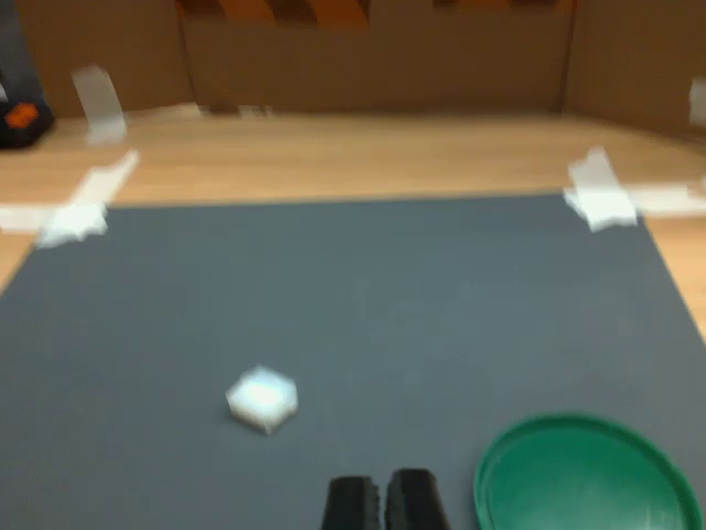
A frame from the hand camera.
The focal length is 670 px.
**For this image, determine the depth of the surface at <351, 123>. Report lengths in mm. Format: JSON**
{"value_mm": 585}

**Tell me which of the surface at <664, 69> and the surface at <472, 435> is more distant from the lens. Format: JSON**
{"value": "surface at <664, 69>"}

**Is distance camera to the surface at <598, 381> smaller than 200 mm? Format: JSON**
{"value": false}

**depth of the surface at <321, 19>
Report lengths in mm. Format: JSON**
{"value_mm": 552}

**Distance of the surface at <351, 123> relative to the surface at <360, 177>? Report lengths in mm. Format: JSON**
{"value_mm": 95}

